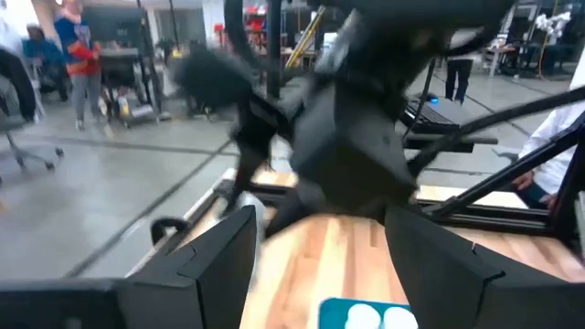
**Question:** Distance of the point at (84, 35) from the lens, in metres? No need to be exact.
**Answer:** Roughly 3.40 m from the viewpoint.

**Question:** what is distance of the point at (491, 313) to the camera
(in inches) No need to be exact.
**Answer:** I'd estimate 2 in.

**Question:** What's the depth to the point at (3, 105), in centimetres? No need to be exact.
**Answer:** Maybe 235 cm.

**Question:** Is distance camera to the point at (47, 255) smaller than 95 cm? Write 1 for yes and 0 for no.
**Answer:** 0

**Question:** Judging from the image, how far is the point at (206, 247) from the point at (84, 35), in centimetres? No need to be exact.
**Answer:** Close to 440 cm.

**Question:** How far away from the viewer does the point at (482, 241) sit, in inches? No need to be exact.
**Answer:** 23 in or so.

